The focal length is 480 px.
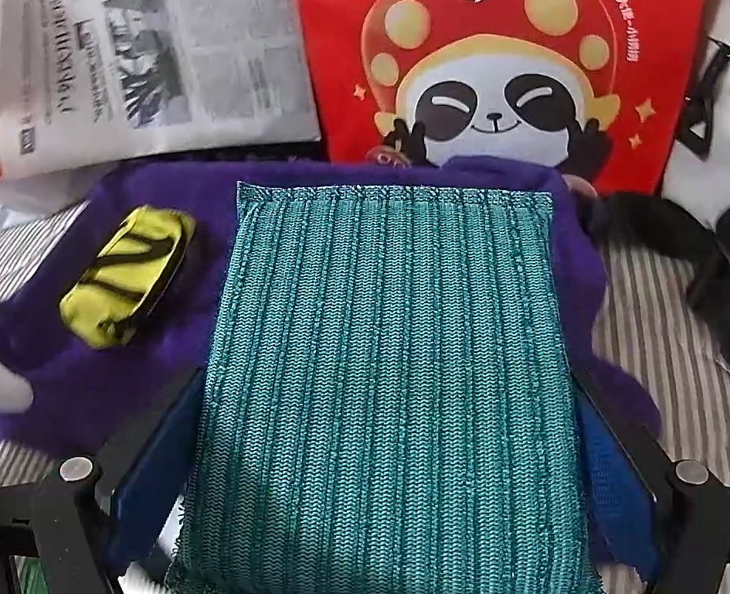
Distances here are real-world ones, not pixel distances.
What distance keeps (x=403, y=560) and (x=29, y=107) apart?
15.49 inches

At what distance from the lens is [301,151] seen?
32.1 centimetres

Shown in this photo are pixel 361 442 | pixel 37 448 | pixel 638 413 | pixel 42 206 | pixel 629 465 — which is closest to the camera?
pixel 629 465

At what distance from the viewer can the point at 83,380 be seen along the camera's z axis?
253 millimetres

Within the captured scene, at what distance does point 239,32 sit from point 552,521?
0.977 feet

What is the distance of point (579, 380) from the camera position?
0.327 feet

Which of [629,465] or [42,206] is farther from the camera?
[42,206]

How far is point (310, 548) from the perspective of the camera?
0.088m

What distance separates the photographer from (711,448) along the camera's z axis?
18.1 cm

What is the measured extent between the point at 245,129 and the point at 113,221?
126mm

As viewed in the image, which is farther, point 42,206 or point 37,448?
point 42,206

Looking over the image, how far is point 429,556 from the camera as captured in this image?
0.085 meters

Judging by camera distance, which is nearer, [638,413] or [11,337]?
[638,413]

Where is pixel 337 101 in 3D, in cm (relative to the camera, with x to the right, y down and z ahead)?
(-1.8, -12.2, 28.2)

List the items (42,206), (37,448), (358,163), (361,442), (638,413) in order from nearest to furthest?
(361,442) < (638,413) < (37,448) < (358,163) < (42,206)

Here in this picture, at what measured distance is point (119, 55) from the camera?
285 mm

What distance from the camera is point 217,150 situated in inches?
12.99

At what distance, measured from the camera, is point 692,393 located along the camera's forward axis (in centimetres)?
20.2

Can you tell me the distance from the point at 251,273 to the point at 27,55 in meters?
0.346

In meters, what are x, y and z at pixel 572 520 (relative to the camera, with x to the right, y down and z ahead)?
(0.042, 0.048, 0.085)

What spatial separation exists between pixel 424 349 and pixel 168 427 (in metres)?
0.057

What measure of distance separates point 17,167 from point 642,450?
1.358 feet

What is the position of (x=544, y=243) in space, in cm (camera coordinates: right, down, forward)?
(4.5, -1.3, 11.2)
